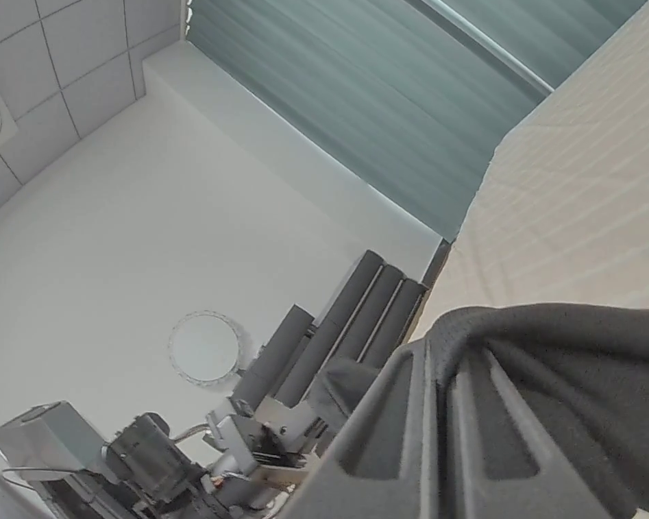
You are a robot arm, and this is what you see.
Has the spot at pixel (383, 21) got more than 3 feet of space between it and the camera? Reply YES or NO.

YES

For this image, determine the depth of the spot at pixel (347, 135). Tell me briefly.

8.3 feet, roughly.

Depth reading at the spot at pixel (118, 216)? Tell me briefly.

8.7 feet, roughly.

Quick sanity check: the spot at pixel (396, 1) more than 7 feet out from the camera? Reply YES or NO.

NO

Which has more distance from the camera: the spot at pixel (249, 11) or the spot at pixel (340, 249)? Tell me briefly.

The farther one is the spot at pixel (340, 249).

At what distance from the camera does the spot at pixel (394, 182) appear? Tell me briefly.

Around 8.6 feet.

